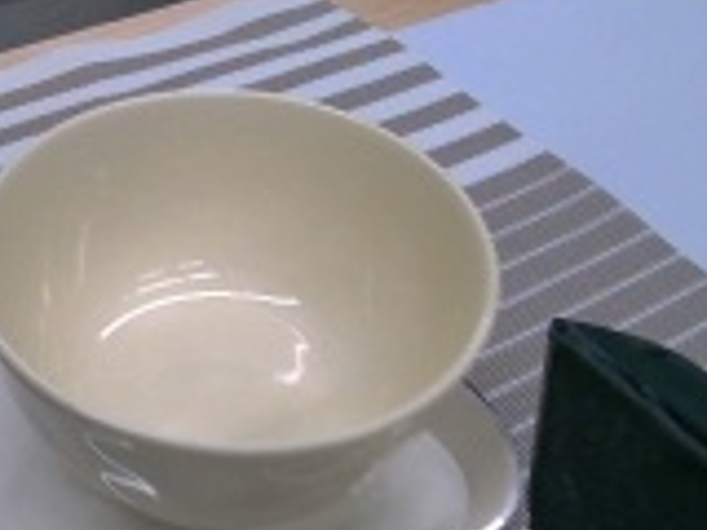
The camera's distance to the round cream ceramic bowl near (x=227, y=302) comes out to 276 millimeters.
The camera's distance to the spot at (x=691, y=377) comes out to 94 millimeters.
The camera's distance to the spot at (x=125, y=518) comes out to 234 millimeters.
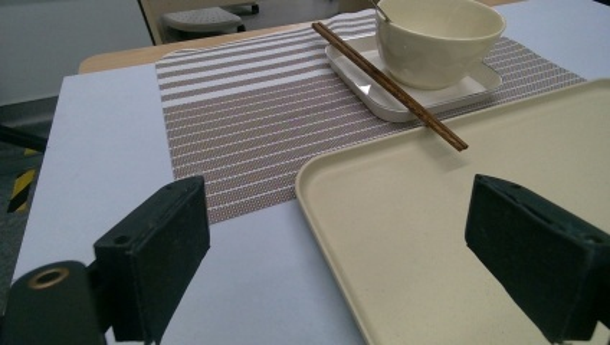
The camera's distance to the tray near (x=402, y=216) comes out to 213 millimeters.
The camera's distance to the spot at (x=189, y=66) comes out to 355 millimeters.
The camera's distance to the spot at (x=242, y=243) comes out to 200 millimeters.
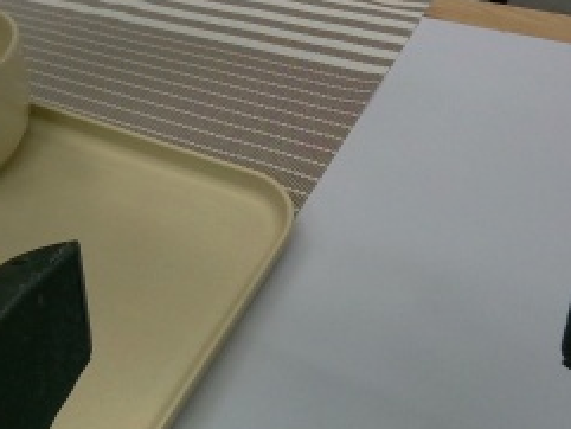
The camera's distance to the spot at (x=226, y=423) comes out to 187 millimeters.
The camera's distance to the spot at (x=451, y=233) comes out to 252 millimeters.
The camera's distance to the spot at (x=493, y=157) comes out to 291 millimeters.
